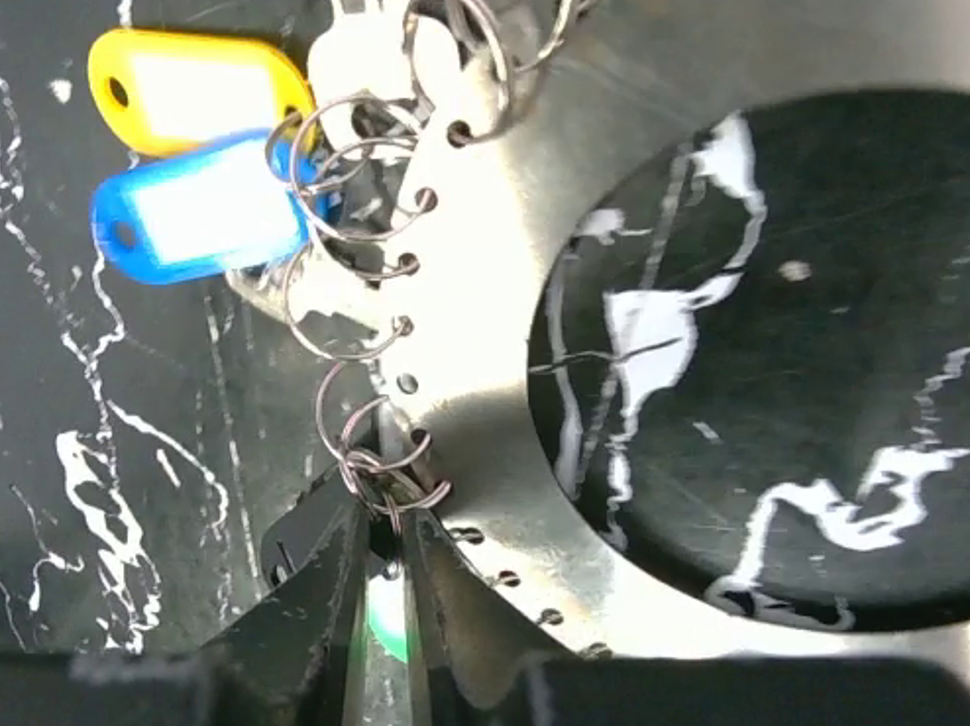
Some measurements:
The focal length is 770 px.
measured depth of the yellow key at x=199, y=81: 13.0 centimetres
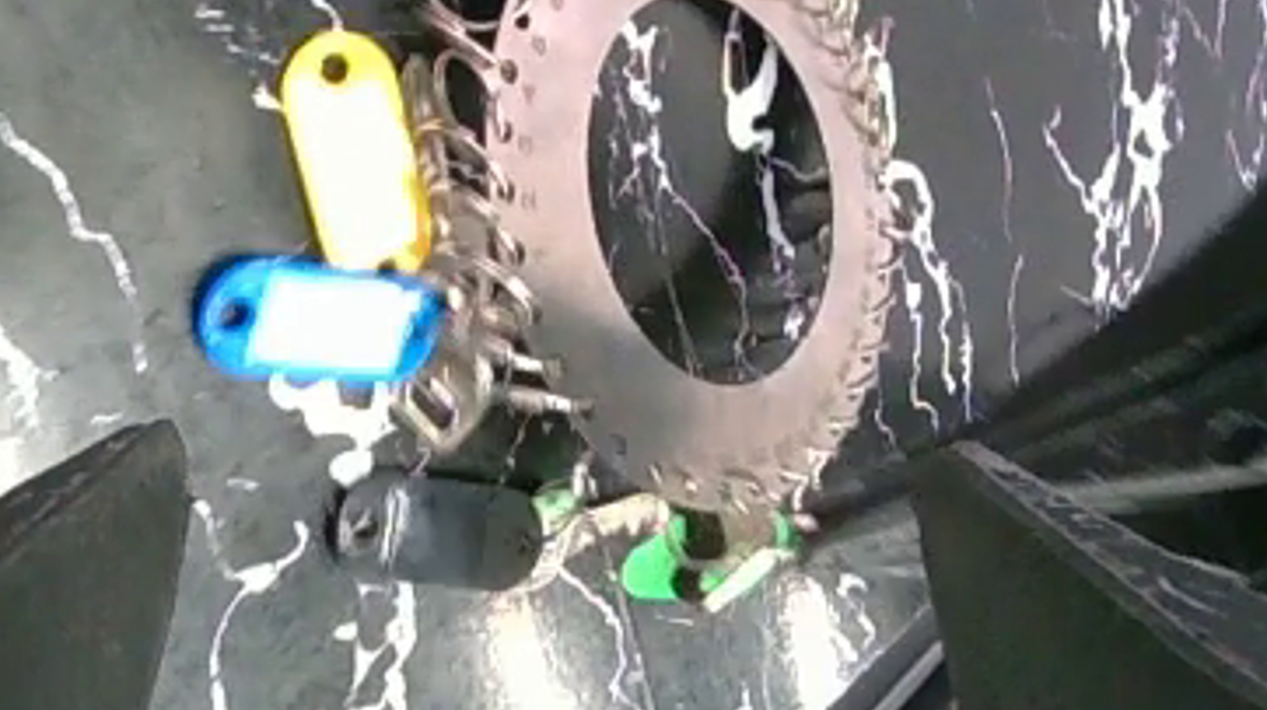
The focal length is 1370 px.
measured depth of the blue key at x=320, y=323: 25.0 centimetres
